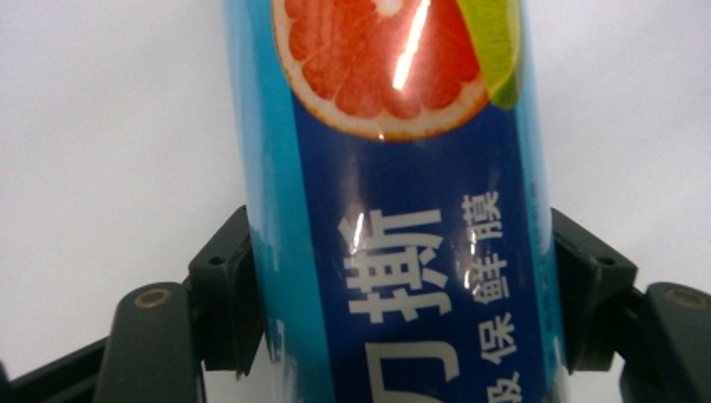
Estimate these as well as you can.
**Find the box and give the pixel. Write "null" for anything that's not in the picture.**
<403, 168>

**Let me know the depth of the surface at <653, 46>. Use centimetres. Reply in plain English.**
It's roughly 11.5 centimeters from the lens.

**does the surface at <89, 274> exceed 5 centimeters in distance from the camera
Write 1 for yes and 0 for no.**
1

